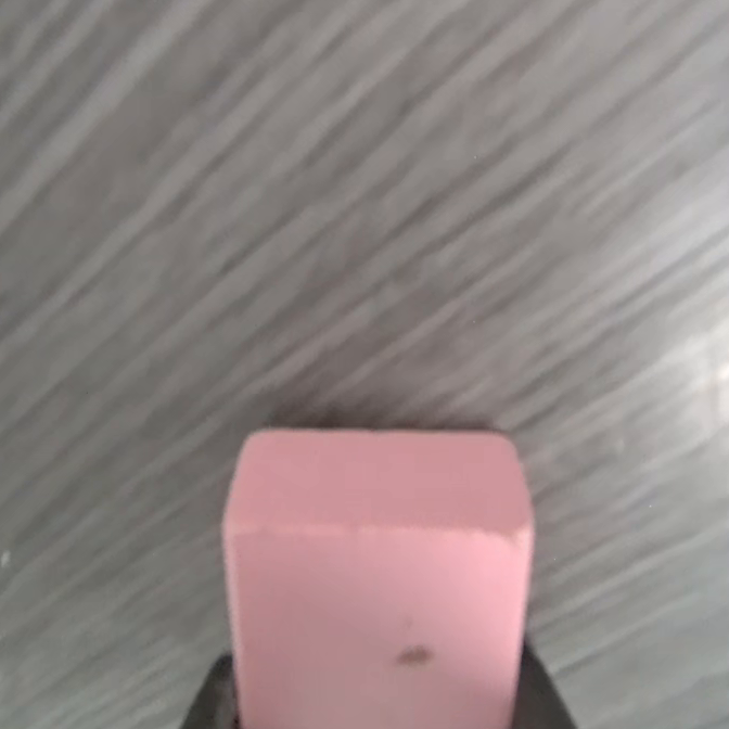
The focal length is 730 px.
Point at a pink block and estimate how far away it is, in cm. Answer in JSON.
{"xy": [378, 529], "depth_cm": 6.8}
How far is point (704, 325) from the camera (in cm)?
7.1
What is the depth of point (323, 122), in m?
0.067
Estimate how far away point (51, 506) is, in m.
0.091
